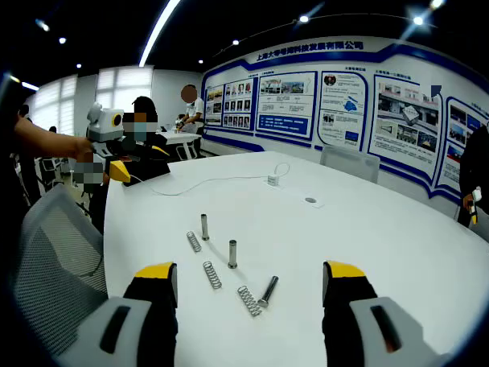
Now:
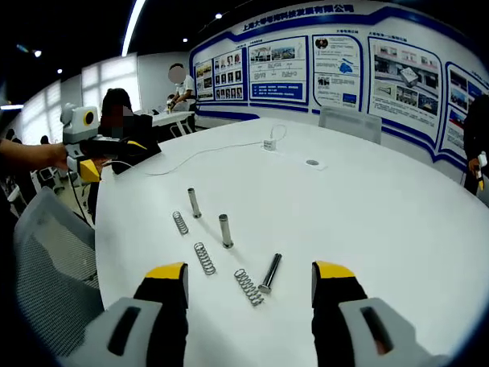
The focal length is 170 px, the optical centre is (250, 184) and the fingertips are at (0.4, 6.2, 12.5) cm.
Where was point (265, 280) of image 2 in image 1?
[264, 296]
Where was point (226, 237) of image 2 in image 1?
[232, 259]
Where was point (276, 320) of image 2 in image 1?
[272, 331]
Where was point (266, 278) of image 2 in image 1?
[265, 294]
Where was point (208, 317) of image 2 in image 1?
[213, 324]
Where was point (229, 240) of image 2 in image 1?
[234, 262]
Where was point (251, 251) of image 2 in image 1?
[253, 272]
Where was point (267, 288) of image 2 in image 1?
[265, 303]
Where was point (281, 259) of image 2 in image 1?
[278, 281]
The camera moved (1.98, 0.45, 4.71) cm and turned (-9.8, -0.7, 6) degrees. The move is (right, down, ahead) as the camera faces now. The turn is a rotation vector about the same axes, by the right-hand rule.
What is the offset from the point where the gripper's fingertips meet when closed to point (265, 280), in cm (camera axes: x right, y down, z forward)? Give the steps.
In image 1: (264, 296)
Lens distortion: too large to triangulate
Estimated depth: about 18.5 cm
Right of the camera: about 1.9 cm
Down from the camera: about 11.8 cm
Offset = (right, down, depth) - fingertips = (1.9, 11.8, 18.5) - (0.4, 6.2, 12.5) = (1.5, 5.6, 6.0) cm
Would the fingertips close on that exact spot? no
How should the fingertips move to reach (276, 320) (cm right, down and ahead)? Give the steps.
In image 1: (272, 331)
Lens distortion: too large to triangulate
Estimated depth: about 14.3 cm
Right of the camera: about 2.9 cm
Down from the camera: about 15.2 cm
Offset = (right, down, depth) - fingertips = (2.9, 15.2, 14.3) - (0.4, 6.2, 12.5) = (2.5, 9.0, 1.8) cm
Would the fingertips close on that exact spot? no
